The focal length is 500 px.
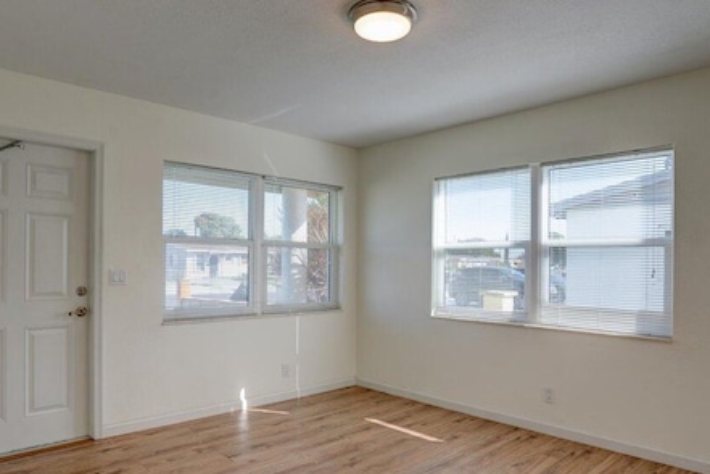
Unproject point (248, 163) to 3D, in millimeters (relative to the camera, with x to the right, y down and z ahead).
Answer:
(-969, -658, 4634)

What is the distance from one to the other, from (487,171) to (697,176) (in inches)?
62.3

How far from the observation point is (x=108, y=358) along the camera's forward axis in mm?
3733

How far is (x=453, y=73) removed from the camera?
11.1ft

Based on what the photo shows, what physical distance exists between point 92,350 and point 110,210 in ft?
3.47

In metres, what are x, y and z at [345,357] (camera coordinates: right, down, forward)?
(-0.10, 1.31, 5.37)

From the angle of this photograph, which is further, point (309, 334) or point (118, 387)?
point (309, 334)

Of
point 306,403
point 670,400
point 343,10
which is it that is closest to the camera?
point 343,10

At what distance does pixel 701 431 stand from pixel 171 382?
12.6ft

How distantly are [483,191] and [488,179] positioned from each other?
0.35ft

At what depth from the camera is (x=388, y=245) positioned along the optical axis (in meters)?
5.21

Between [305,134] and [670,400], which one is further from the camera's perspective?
[305,134]

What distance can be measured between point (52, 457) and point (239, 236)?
2.20 meters

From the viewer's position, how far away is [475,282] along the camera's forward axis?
4.51 meters

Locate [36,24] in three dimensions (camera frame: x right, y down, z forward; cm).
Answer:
(-173, -114, 279)

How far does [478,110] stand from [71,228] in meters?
3.29

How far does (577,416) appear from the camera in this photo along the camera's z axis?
371cm

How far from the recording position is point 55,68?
3.39m

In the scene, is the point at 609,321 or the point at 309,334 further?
the point at 309,334

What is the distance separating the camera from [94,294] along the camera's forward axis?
147 inches

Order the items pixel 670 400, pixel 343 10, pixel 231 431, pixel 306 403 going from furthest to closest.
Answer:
pixel 306 403 → pixel 231 431 → pixel 670 400 → pixel 343 10

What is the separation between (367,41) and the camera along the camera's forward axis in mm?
2931

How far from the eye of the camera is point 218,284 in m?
4.47
